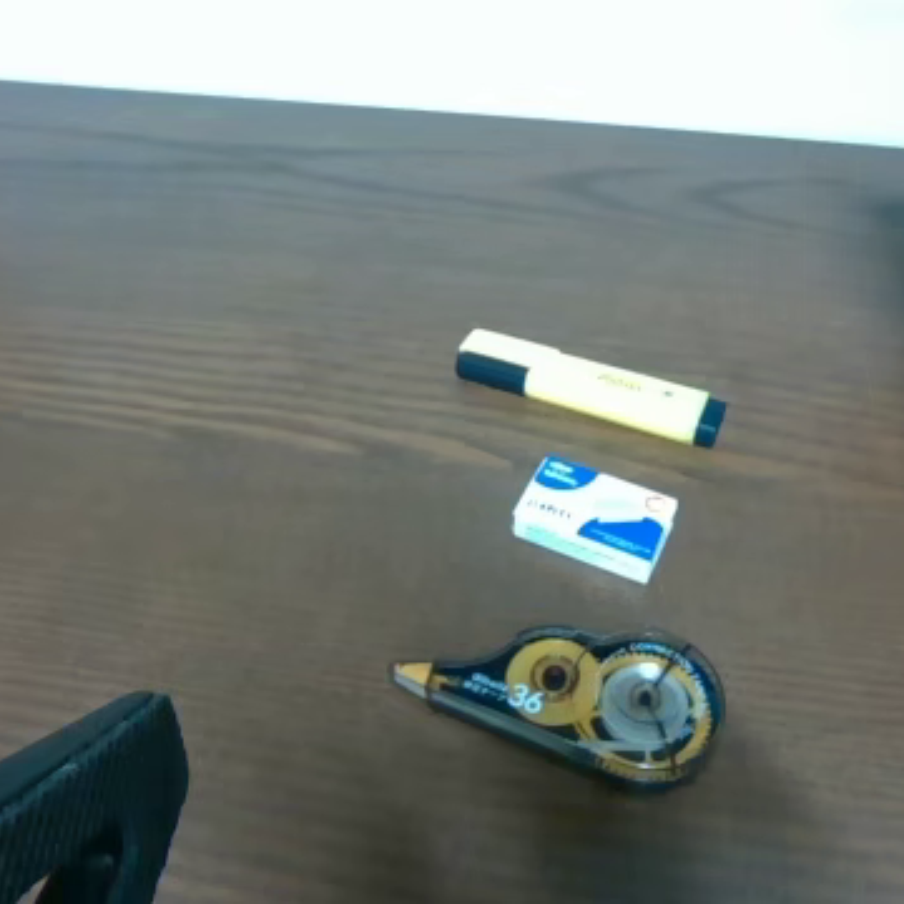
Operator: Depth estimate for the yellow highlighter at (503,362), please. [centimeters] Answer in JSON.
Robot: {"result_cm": 35.0}
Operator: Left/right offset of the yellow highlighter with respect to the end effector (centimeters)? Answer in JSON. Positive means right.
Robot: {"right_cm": -2.0}
